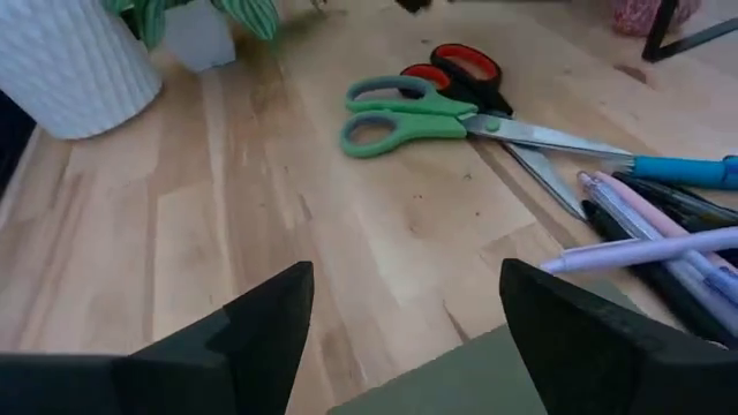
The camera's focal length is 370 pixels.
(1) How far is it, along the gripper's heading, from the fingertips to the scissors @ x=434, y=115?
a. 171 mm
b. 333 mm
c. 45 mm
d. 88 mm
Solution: a
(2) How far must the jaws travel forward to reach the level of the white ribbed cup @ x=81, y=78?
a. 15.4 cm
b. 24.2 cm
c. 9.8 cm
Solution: b
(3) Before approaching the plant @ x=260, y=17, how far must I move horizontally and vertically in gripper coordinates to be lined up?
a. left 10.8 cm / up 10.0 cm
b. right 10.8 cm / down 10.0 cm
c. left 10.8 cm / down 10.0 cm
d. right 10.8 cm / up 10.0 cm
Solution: a
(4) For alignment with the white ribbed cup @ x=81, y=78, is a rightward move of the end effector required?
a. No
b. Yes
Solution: a
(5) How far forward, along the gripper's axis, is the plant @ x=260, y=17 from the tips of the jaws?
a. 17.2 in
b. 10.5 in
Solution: b
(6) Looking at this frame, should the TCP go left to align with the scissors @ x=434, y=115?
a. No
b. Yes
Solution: a
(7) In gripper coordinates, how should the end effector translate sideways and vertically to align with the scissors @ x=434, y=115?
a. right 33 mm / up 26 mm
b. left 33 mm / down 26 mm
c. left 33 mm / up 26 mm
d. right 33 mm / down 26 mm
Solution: a
